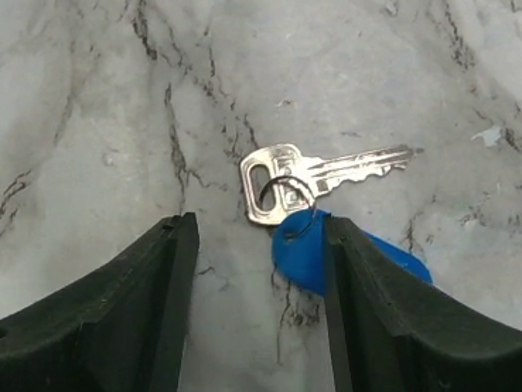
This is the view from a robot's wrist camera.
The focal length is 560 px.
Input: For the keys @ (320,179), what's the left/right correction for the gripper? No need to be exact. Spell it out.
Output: Two centimetres right.
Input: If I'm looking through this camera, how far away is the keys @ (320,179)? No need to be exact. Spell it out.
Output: Seventeen centimetres.
